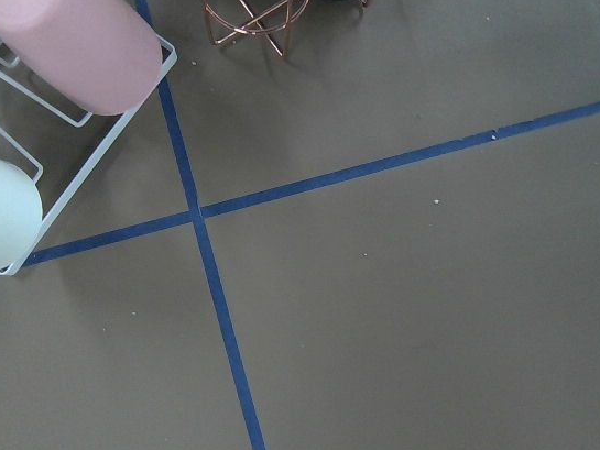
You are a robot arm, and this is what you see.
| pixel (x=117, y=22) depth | 30.2 cm |
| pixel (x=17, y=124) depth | 40.9 cm |
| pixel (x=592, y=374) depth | 41.5 cm |
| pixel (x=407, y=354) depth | 40.6 cm |
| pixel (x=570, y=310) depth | 42.2 cm |
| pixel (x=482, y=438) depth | 40.1 cm |
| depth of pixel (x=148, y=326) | 39.4 cm |
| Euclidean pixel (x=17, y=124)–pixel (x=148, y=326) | 19.5 cm |
